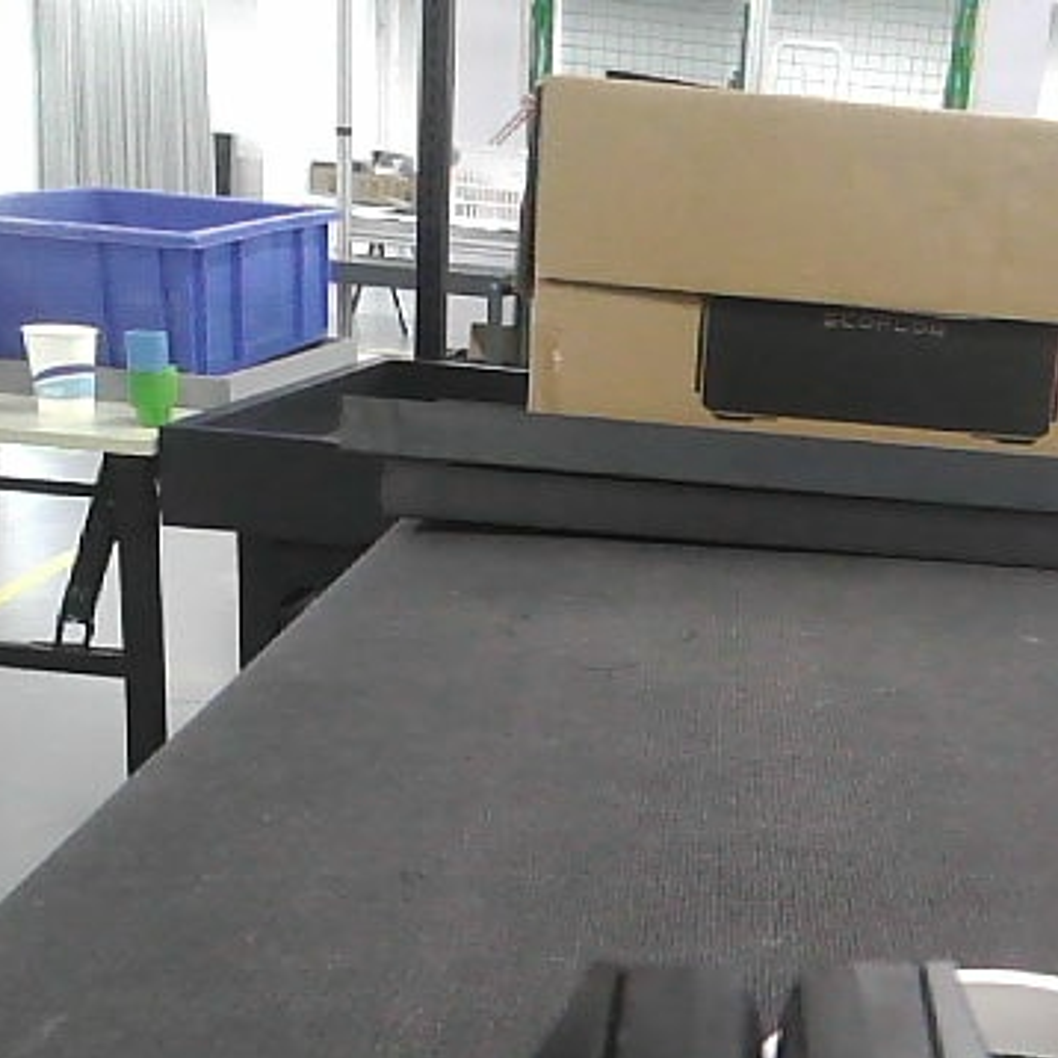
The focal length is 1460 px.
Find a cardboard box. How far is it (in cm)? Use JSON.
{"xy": [755, 264], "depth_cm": 93.6}
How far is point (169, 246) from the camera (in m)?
1.45
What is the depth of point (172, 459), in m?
1.32
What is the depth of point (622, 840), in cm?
53.9
